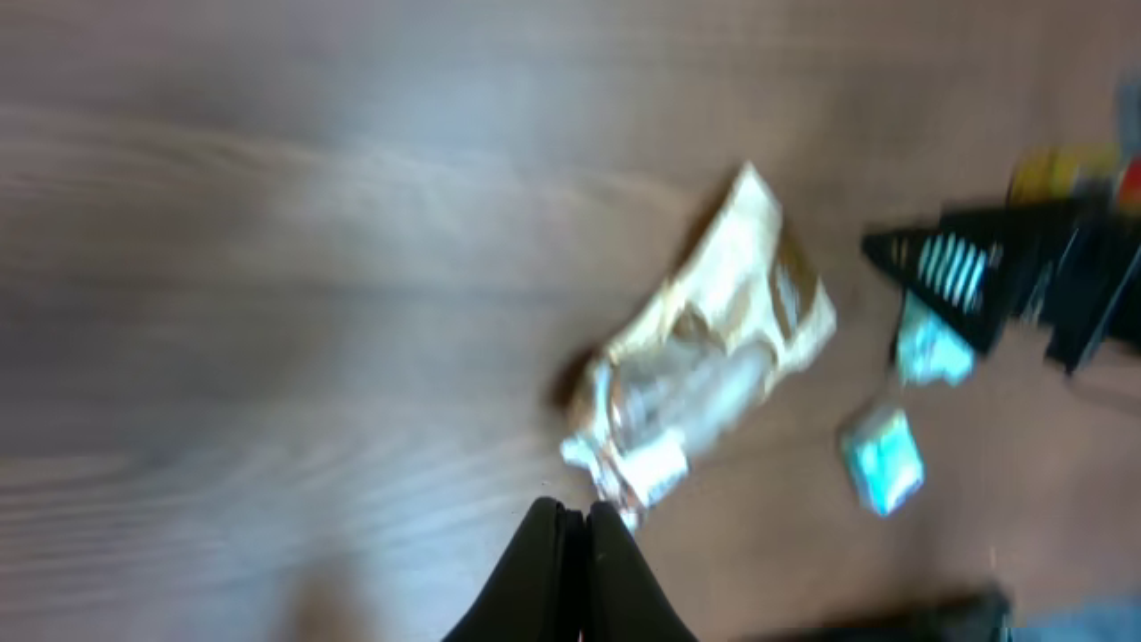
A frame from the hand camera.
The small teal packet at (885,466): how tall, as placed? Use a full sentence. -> In this pose, the height of the small teal packet at (885,466) is 28 mm.
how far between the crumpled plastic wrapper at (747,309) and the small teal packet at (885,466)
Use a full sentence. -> The actual distance between the crumpled plastic wrapper at (747,309) and the small teal packet at (885,466) is close to 215 mm.
